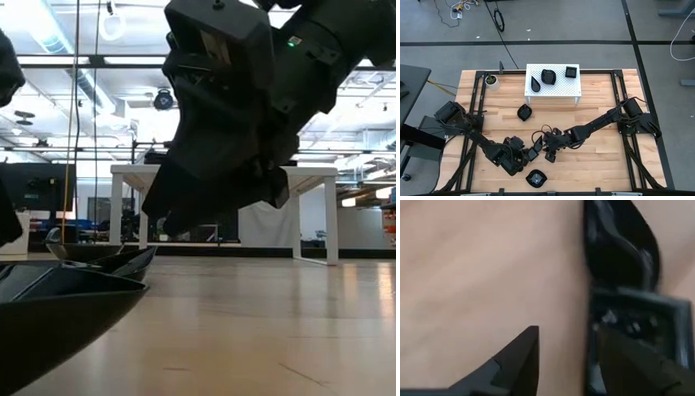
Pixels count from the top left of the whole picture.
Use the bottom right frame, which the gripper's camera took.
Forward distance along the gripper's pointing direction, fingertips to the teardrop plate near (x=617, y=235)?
approx. 58 millimetres
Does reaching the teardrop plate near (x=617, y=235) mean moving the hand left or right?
right
